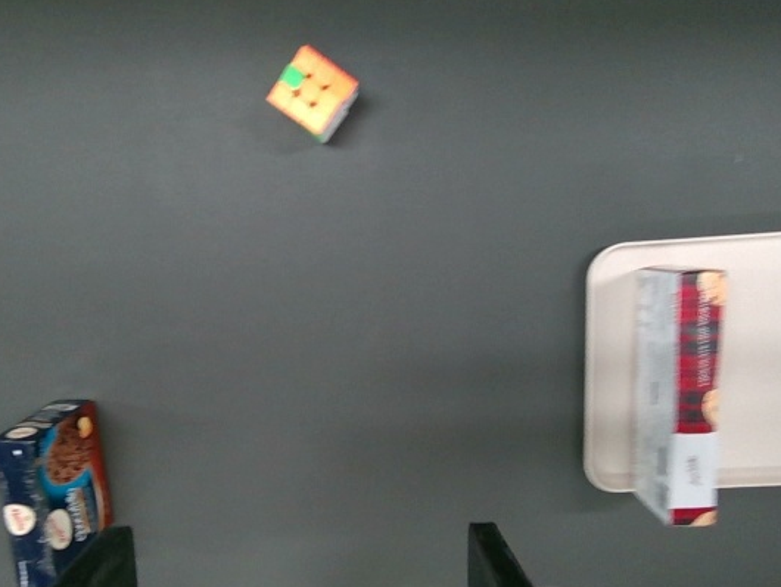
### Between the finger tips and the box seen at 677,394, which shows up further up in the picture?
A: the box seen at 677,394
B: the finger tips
A: the box seen at 677,394

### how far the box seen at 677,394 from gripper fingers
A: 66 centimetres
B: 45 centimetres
B: 45 centimetres

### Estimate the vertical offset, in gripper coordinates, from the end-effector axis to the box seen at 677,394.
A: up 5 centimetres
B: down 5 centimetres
B: down 5 centimetres

